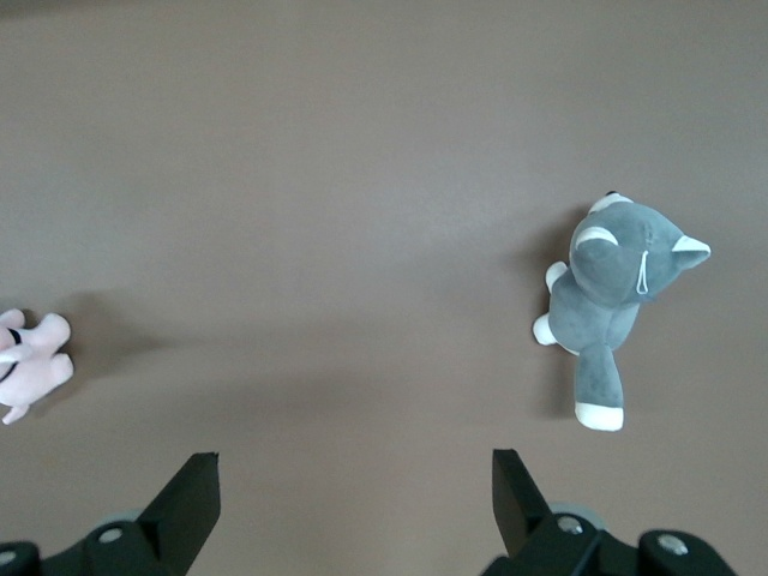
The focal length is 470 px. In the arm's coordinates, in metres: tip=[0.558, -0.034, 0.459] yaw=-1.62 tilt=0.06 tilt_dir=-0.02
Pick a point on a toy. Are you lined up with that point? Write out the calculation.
Toy: pixel (630, 252)
Where the gripper would land: (376, 313)
Offset right in the picture ~ 0.267 m
Offset up in the picture ~ 0.077 m
Picture right, in the arm's axes = (cos(yaw), sin(yaw)) = (cos(-1.62), sin(-1.62)) = (-0.049, -0.999)
Picture up, in the arm's axes = (-sin(yaw), cos(yaw)) = (0.999, -0.049)
Move = offset right * picture right + offset up * picture up = 0.267 * (-0.049, -0.999) + 0.077 * (0.999, -0.049) = (0.064, -0.271) m
New position = tip + move = (0.558, -0.034) + (0.064, -0.271) = (0.622, -0.305) m
Length of the move = sqrt(0.064**2 + (-0.271)**2) = 0.278 m
Lined up (within 0.02 m)? 0.278 >= 0.02, so no
